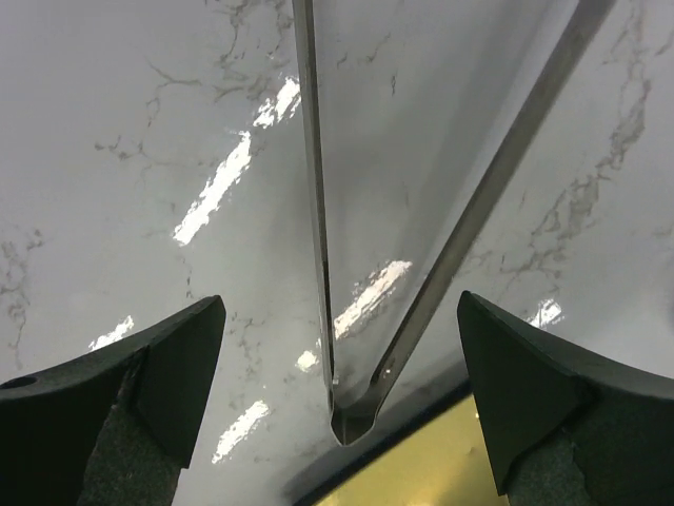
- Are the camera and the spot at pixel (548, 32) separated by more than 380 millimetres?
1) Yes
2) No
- 2
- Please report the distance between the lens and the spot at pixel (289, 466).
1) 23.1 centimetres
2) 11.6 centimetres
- 1
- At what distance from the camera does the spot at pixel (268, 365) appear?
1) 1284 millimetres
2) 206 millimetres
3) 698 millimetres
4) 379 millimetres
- 2
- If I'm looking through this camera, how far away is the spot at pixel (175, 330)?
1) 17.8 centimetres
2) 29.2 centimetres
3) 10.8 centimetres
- 3
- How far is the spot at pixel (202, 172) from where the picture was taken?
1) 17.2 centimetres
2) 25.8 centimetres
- 1
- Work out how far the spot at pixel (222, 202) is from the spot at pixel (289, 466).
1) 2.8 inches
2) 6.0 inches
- 2
